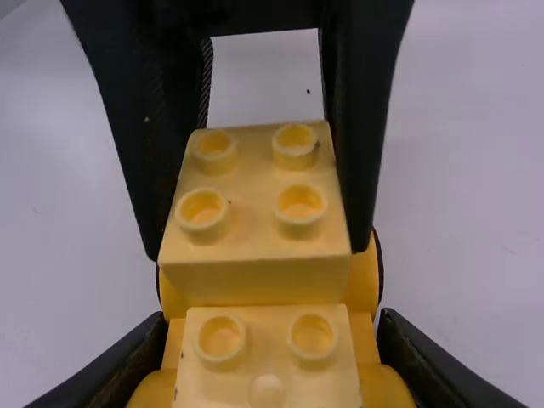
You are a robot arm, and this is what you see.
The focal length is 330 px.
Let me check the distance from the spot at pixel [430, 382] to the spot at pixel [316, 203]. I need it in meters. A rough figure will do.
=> Roughly 0.04 m.
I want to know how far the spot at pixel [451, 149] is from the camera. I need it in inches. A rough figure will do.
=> Approximately 6 in.
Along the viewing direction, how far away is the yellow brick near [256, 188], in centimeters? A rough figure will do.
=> Estimated at 7 cm.
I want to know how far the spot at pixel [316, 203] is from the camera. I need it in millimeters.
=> I'd say 62 mm.
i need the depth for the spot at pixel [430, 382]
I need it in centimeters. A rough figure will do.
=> The depth is 6 cm.
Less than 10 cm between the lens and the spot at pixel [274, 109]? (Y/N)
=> N
